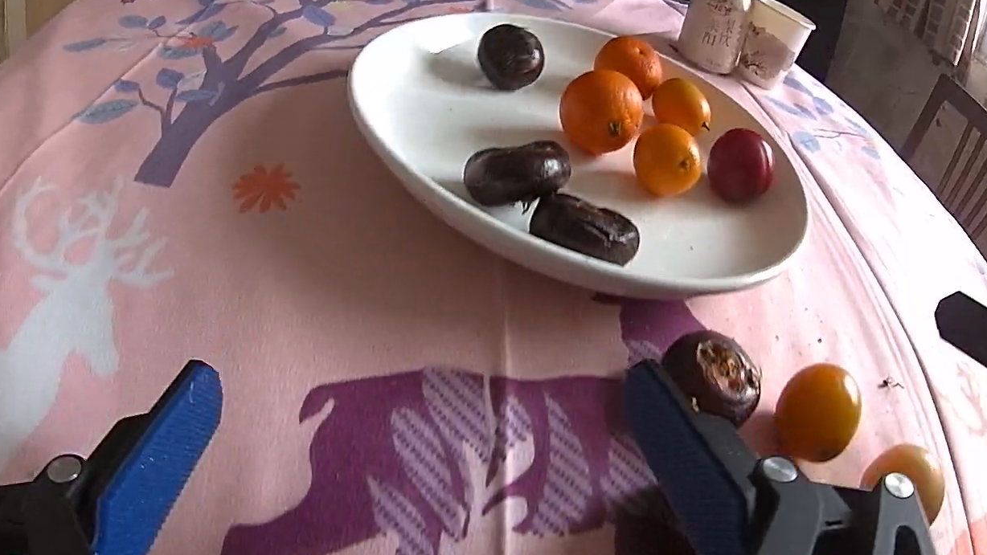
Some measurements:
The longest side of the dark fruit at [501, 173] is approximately 4.1cm.
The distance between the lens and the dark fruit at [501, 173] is 18.1cm.
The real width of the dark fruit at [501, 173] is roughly 2.1cm.
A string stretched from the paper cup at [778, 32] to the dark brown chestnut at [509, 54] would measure 30.1cm.
